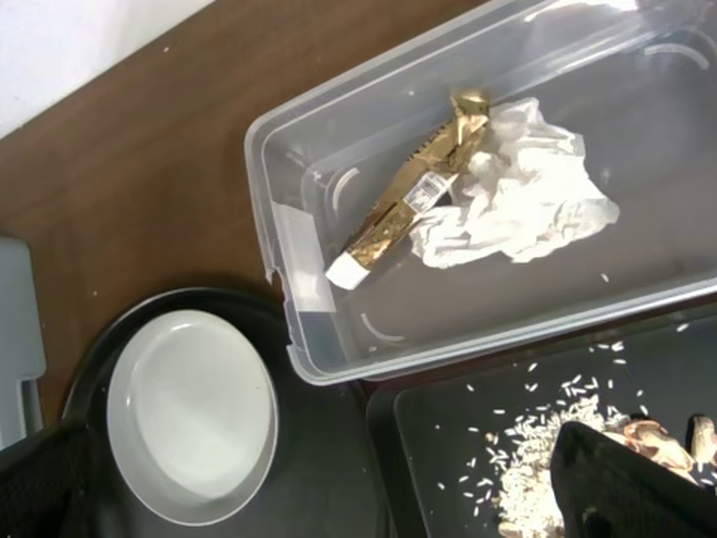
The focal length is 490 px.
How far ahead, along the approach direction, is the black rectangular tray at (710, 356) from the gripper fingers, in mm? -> That'd be 179 mm.
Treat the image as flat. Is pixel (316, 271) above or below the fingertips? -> In the image, pixel (316, 271) is above the fingertips.
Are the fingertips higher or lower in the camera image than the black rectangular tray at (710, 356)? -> In the camera image, the fingertips appear lower than the black rectangular tray at (710, 356).
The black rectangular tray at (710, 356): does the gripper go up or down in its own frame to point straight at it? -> Move the gripper down.
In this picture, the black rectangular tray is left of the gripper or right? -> Right, I think.
